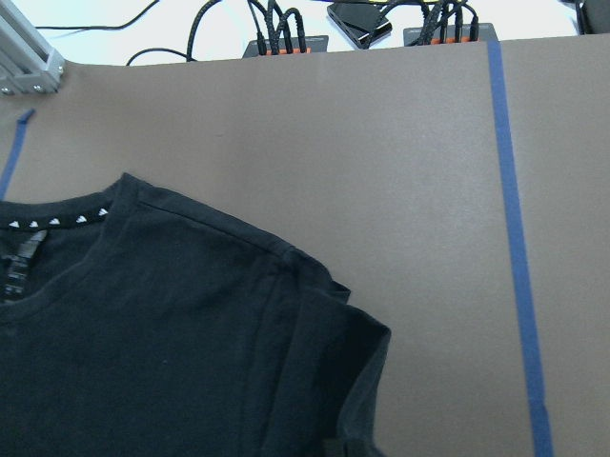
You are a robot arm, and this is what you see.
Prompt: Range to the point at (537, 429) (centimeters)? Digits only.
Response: 24.0

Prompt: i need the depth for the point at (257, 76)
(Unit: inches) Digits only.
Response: 14.6

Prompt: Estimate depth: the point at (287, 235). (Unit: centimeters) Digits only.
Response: 31.1

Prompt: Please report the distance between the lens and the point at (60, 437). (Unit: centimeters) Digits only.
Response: 27.9

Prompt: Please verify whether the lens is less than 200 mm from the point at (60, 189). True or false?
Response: False.

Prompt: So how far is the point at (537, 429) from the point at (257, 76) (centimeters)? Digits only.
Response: 32.0

